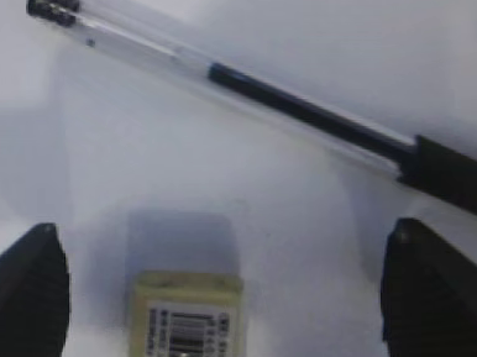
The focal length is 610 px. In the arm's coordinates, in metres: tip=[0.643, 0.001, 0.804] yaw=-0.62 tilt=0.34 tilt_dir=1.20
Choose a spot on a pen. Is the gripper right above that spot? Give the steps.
Pen: at (323, 116)
Where the gripper would land: (222, 226)
Offset right in the image: about 0.020 m
Offset up in the image: about 0.024 m
Image right, in the arm's axes = (cos(yaw), sin(yaw)) = (cos(-0.62), sin(-0.62)) = (0.814, -0.581)
Image up, in the arm's axes = (-sin(yaw), cos(yaw)) = (0.581, 0.814)
Move = offset right * image right + offset up * image up = 0.020 * (0.814, -0.581) + 0.024 * (0.581, 0.814) = (0.030, 0.008) m
Goal = tip + move = (0.643, 0.001) + (0.030, 0.008) = (0.673, 0.009) m
Length of the move = sqrt(0.030^2 + 0.008^2) = 0.031 m
Lined up (within 0.02 m)? 0.031 >= 0.02, so no
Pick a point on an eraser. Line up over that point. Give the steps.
Eraser: at (184, 350)
Where the gripper would land: (222, 226)
Offset right in the image: about -0.007 m
Offset up in the image: about -0.021 m
Image right, in the arm's axes = (cos(yaw), sin(yaw)) = (cos(-0.62), sin(-0.62)) = (0.814, -0.581)
Image up, in the arm's axes = (-sin(yaw), cos(yaw)) = (0.581, 0.814)
Move = offset right * image right + offset up * image up = -0.007 * (0.814, -0.581) + (-0.021) * (0.581, 0.814) = (-0.018, -0.013) m
Goal = tip + move = (0.643, 0.001) + (-0.018, -0.013) = (0.625, -0.012) m
Length of the move = sqrt((-0.018)^2 + (-0.013)^2) = 0.022 m
Lined up before moving (within 0.02 m)? 0.022 >= 0.02, so no
